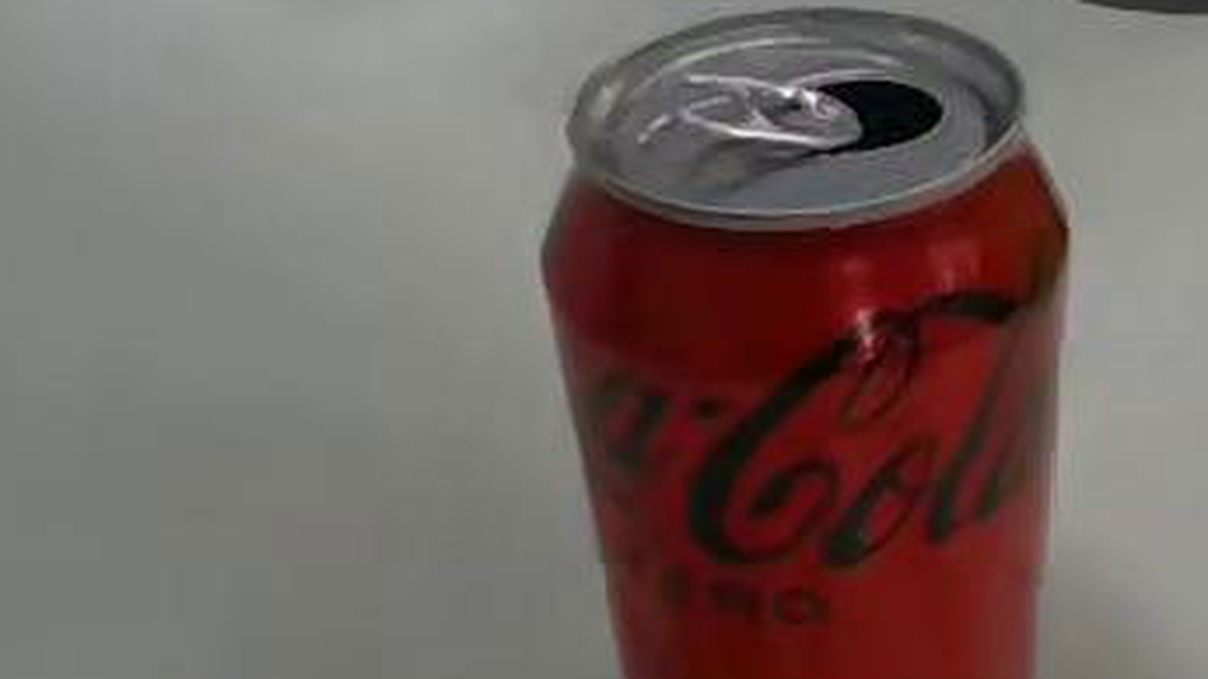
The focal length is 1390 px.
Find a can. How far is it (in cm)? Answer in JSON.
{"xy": [814, 446], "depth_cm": 15.6}
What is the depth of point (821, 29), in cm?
18.4
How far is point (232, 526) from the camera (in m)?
0.293
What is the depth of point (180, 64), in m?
0.501
